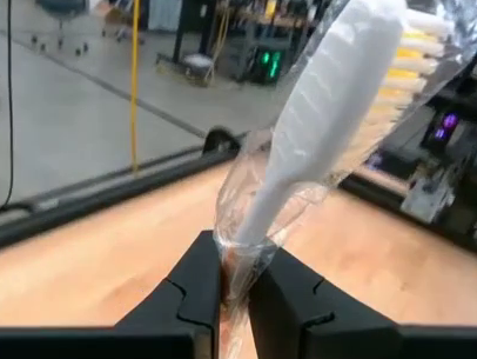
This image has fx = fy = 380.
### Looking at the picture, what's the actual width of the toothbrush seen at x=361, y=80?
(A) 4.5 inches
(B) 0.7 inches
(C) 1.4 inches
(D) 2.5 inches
(B)

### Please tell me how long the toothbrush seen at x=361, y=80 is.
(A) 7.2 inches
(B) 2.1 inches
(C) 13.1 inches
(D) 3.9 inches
(B)

